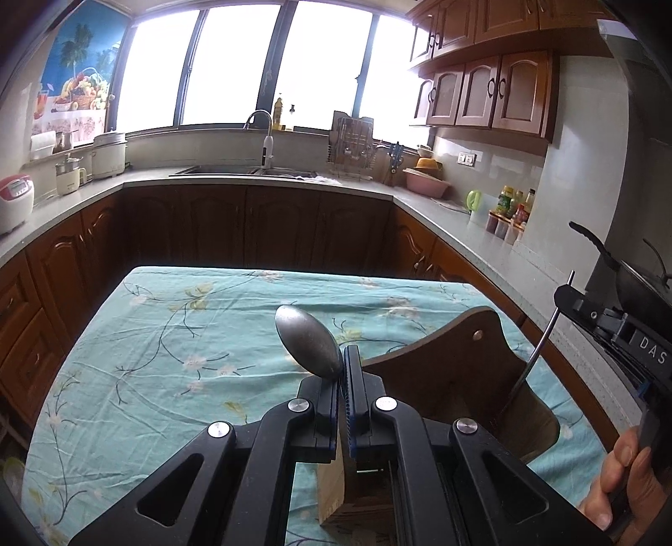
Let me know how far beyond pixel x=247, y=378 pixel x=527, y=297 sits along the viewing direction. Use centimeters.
20.7 centimetres
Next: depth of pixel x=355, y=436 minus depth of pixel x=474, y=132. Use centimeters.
-100.4 centimetres
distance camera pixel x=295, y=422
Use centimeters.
7.2 centimetres
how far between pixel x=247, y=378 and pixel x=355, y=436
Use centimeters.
22.5 centimetres
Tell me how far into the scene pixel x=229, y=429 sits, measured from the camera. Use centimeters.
6.4 centimetres
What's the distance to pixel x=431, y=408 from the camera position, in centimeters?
14.0 centimetres
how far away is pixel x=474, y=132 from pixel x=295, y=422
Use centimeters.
152.4 centimetres
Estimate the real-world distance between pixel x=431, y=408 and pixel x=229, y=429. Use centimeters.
12.2 centimetres
